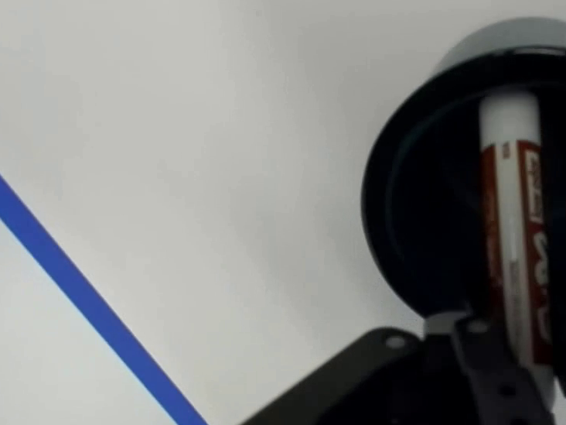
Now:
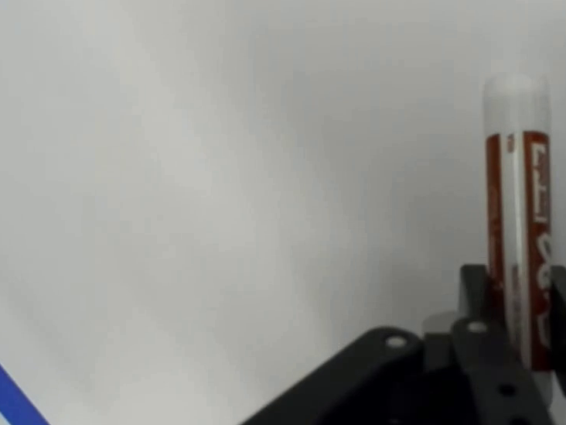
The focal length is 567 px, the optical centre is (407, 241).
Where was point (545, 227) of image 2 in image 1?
moved
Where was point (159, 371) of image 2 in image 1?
[15, 0]
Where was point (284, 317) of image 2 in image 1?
out of view
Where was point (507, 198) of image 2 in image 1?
moved
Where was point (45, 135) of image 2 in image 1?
out of view
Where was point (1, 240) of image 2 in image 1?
out of view
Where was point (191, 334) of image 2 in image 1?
out of view
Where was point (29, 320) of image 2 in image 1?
out of view
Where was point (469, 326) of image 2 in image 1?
on the gripper
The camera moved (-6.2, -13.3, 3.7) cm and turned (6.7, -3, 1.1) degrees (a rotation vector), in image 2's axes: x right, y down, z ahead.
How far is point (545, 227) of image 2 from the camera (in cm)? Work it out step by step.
Same point in image 1: it moved, so can't triangulate
Estimated depth ~ 15.2 cm
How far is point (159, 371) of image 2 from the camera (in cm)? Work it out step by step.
Same point in image 1: (15, 0)
Lens distortion: small
Without the rotation = (15, 0) rotated by (-6.7, 3, -1.1) degrees = (68, 88)
Shift in y = 88 - 371 = -283 px
Pixels from centre = 88 - 241 = -153 px
Depth = (focal length * move down - pixels from centre * move ahead) / shift = (567 * (-13.3) - (-153) * 3.7) / (-283) = (-7541.1 - (-566.1)) / (-283) = -6975 / (-283) = 24.6 cm
